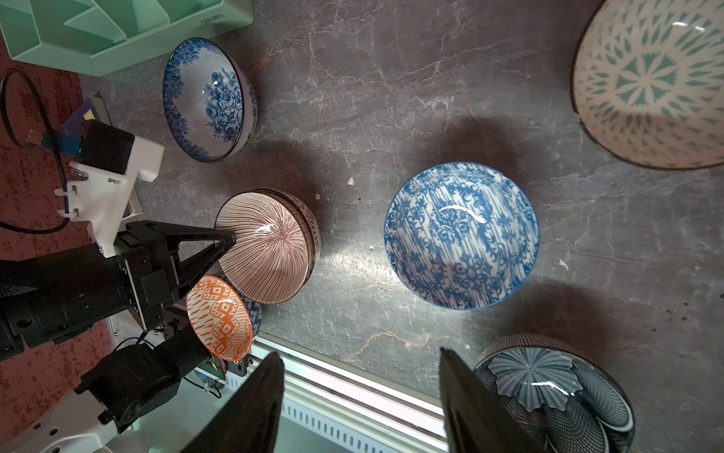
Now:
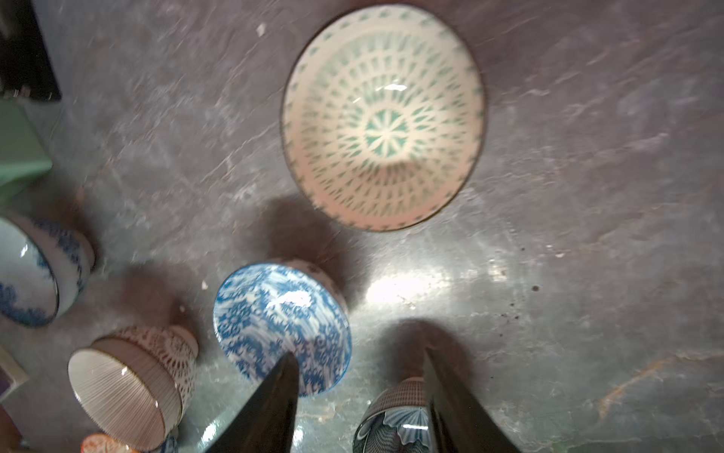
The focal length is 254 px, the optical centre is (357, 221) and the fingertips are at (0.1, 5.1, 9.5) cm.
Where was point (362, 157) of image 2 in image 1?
[604, 97]
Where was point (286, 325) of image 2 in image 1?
[428, 242]
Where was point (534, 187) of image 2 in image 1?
out of view
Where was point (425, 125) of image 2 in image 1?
[703, 81]
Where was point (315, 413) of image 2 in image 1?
[404, 337]
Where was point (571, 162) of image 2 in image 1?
out of view
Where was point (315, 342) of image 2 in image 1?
[454, 267]
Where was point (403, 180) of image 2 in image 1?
[646, 133]
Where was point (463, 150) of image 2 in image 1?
out of view
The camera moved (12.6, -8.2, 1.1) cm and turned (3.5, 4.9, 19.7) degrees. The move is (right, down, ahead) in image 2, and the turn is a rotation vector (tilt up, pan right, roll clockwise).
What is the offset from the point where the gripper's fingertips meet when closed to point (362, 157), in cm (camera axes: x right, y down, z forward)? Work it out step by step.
Same point in image 1: (604, 97)
Lens distortion: small
Without the rotation = (604, 97) rotated by (-3.5, -4.9, -19.7) degrees = (511, 58)
Parallax in x = 511 − 362 = 149 px
Pixels from centre = 511 − 357 = 154 px
Depth = (focal length × move right − pixels from centre × move ahead) ÷ parallax = (254 × 12.6 − 154 × 1.1) ÷ 149 = (3200.4 − 169.4) ÷ 149 = 3031 ÷ 149 = 20.3 cm
Right of the camera ≈ 0.5 cm
Down from the camera ≈ -4.8 cm
From the fingertips = (right, down, depth) − fingertips = (0.5, -4.8, 20.3) − (0.1, 5.1, 9.5) = (0.4, -9.9, 10.8) cm
If I closed now, would that point be between the fingertips? no
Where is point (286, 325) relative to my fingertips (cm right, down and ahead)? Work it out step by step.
Same point in image 1: (428, 242)
Lens distortion: small
Without the rotation = (428, 242) rotated by (-3.5, -4.9, -19.7) degrees = (411, 236)
Parallax in x = 411 − 286 = 125 px
Pixels from centre = 411 − 357 = 54 px
Depth = (focal length × move right − pixels from centre × move ahead) ÷ parallax = (254 × 12.6 − 54 × 1.1) ÷ 125 = (3200.4 − 59.4) ÷ 125 = 3141 ÷ 125 = 25.1 cm
Right of the camera ≈ -7.0 cm
Down from the camera ≈ 9.5 cm
From the fingertips = (right, down, depth) − fingertips = (-7.0, 9.5, 25.1) − (0.1, 5.1, 9.5) = (-7.1, 4.4, 15.6) cm
If I closed now, would that point be between the fingertips? no
